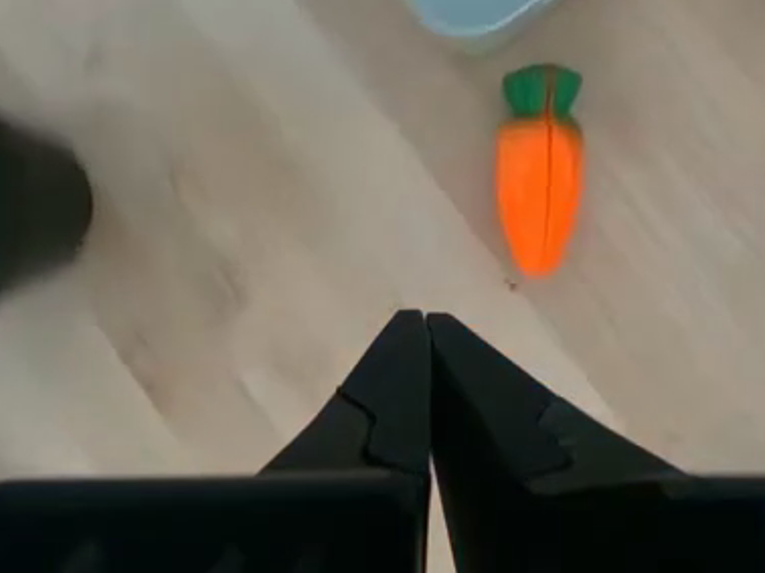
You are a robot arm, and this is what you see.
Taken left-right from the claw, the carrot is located 61 mm to the right.
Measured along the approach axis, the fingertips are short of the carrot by 170 mm.
